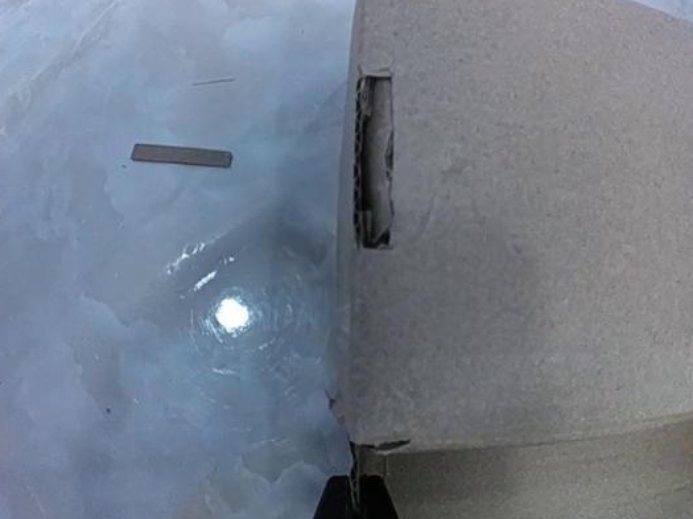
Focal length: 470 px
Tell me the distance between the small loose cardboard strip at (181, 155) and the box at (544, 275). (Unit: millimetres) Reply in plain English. distance from the small loose cardboard strip at (181, 155) to the box at (544, 275) is roughly 101 millimetres
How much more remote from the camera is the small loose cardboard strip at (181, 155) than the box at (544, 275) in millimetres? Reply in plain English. Relative to the box at (544, 275), the small loose cardboard strip at (181, 155) is further back by 58 millimetres.
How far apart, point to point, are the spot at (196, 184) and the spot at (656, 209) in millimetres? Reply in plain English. From the spot at (196, 184) to the spot at (656, 209) it is 111 millimetres.
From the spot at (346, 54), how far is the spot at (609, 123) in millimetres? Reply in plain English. The distance of the spot at (346, 54) from the spot at (609, 123) is about 86 millimetres.
